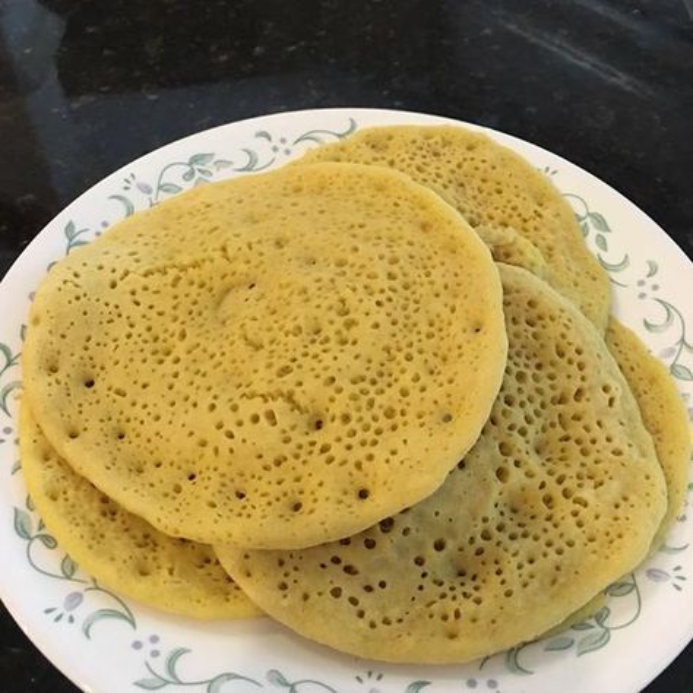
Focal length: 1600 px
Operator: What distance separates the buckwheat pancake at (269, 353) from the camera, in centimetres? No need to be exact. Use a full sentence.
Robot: The buckwheat pancake at (269, 353) has a depth from the camera of 52 centimetres.
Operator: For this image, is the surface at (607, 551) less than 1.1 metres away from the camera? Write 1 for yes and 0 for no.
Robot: 1
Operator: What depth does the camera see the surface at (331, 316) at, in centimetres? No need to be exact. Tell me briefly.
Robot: The surface at (331, 316) is at a depth of 53 centimetres.
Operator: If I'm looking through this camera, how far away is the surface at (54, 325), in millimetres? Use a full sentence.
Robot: Measured from the camera, the surface at (54, 325) is 543 millimetres away.
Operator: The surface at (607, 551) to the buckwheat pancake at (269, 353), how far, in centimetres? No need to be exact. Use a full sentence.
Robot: The buckwheat pancake at (269, 353) lies at a distance from the surface at (607, 551) of about 13 centimetres.
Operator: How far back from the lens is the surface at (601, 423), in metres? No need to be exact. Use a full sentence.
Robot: The z-distance from the camera to the surface at (601, 423) is 0.53 metres.
